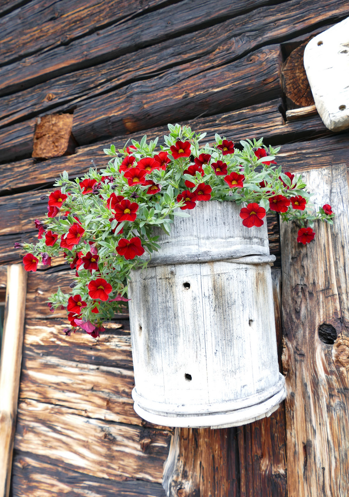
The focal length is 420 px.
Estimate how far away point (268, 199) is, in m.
0.551
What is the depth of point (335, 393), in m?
0.602
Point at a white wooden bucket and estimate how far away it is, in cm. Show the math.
Location: (206, 324)
Edge pixels: (200, 425), (212, 200)
Size in the image = √((212 - 200)² + (425 - 200)²) = 225 px
Actual size ≈ 28.3 cm
Distance from the camera = focal length × actual size / size in the image = 420 × 28.3 / 225 = 52.8 cm
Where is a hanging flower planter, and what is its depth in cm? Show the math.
Location: (181, 271)
Edge pixels: (144, 136), (225, 424)
Size in the image = √((225 - 144)² + (424 - 136)²) = 299 px
Actual size ≈ 37.7 cm
Distance from the camera = focal length × actual size / size in the image = 420 × 37.7 / 299 = 53.0 cm
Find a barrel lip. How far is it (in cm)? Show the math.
Location: (208, 406)
Edge pixels: (138, 405), (284, 385)
Size in the image = √((284 - 138)² + (405 - 385)²) = 147 px
Actual size ≈ 18.5 cm
Distance from the camera = focal length × actual size / size in the image = 420 × 18.5 / 147 = 52.9 cm
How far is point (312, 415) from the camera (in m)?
0.615
